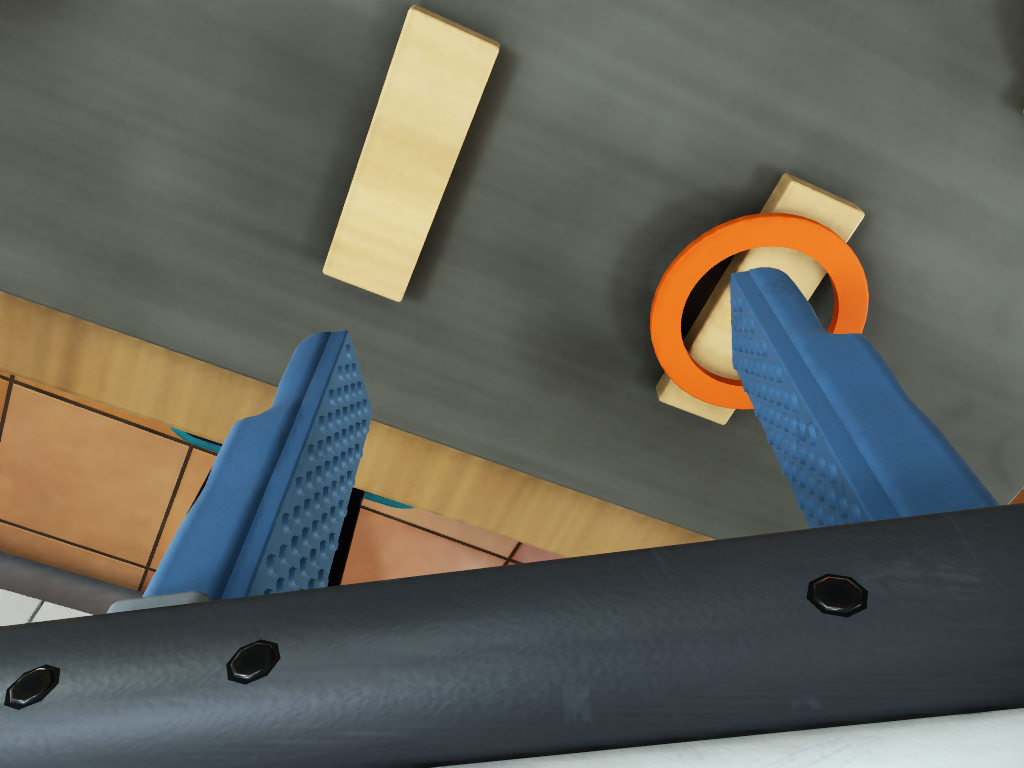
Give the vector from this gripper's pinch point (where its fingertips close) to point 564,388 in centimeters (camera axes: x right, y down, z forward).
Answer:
(0.9, 0.9, 8.1)

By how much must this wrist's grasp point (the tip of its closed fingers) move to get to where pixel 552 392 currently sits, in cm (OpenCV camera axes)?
(0.6, 1.0, 8.1)

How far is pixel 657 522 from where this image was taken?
0.285 m

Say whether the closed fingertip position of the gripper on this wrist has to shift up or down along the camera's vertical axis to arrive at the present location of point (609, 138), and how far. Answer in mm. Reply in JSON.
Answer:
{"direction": "up", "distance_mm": 54}

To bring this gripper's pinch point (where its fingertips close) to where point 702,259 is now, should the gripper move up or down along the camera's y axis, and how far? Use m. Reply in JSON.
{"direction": "up", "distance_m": 0.024}

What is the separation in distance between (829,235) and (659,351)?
5.2 centimetres

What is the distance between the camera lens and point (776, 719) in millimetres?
61

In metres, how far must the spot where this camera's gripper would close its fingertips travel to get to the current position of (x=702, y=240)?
0.068

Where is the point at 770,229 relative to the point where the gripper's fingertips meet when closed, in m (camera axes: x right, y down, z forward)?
(0.058, -0.031, 0.043)

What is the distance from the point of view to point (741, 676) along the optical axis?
2.49 inches

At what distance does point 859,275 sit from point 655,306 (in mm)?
52

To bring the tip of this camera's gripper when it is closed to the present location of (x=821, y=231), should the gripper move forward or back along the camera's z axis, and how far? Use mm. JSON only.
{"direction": "forward", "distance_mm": 43}

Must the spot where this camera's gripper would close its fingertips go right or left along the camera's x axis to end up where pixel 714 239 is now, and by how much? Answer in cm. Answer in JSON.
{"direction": "right", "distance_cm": 4.5}

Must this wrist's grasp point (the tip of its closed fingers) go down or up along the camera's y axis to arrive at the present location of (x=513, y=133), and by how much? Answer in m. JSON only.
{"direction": "up", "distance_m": 0.055}

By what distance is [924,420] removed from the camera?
0.107 meters

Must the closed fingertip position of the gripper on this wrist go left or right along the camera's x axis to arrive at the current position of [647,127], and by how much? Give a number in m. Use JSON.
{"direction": "right", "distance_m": 0.028}

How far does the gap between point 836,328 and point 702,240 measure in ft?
0.150

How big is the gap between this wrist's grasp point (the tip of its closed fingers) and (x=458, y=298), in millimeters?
71

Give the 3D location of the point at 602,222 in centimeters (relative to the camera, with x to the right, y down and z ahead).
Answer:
(2.4, -4.3, 21.8)

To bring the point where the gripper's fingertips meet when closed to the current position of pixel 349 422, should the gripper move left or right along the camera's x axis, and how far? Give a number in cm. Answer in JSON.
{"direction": "left", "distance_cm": 3.6}
